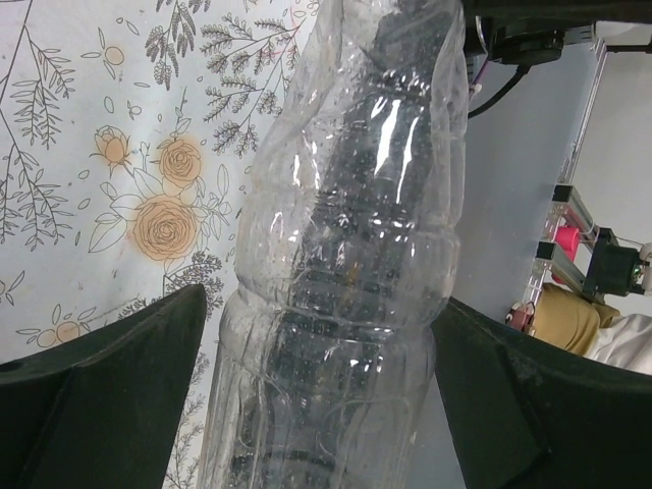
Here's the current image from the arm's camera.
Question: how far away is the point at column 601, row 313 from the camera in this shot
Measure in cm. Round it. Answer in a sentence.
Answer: Along the camera's viewing axis, the point at column 601, row 313 is 91 cm out.

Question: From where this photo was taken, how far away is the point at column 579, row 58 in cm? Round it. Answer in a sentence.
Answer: The distance between the lens and the point at column 579, row 58 is 67 cm.

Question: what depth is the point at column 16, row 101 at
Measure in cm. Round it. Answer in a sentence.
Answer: In camera coordinates, the point at column 16, row 101 has a depth of 19 cm.

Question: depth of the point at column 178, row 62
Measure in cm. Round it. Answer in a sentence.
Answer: The distance from the camera to the point at column 178, row 62 is 23 cm.

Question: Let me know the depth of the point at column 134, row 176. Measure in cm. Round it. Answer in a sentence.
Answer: From the lens, the point at column 134, row 176 is about 23 cm away.

